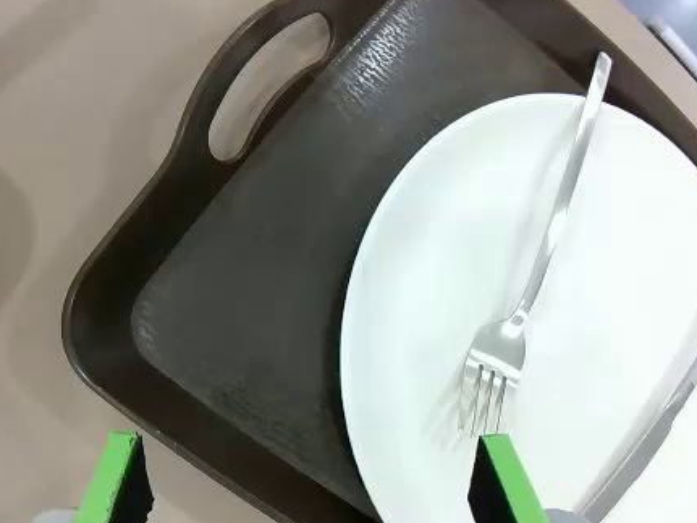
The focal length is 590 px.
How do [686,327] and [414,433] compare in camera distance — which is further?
[686,327]

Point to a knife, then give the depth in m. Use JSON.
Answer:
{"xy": [694, 369], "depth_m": 0.272}

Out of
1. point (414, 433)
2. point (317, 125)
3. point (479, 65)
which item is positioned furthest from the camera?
point (479, 65)

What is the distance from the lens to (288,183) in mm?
252

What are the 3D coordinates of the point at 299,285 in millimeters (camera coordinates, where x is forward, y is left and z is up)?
(248, 21, -10)

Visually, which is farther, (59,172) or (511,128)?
(511,128)

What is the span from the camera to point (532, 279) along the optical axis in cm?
25.5

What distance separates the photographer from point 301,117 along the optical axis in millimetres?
258

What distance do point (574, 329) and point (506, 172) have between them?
0.081 meters

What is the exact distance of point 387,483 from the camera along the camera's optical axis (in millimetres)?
221

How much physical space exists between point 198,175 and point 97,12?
0.344ft

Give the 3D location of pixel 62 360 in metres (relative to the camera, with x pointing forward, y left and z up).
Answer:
(0.222, 0.119, -0.041)

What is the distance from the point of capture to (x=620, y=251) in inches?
10.81

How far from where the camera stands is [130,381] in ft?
0.690

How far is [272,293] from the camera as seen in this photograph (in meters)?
0.244

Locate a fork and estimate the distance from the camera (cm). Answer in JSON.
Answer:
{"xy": [537, 274], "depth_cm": 25.5}

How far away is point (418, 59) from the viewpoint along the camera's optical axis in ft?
0.914

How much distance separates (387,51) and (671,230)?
17.9 centimetres

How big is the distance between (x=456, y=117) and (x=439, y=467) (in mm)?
164
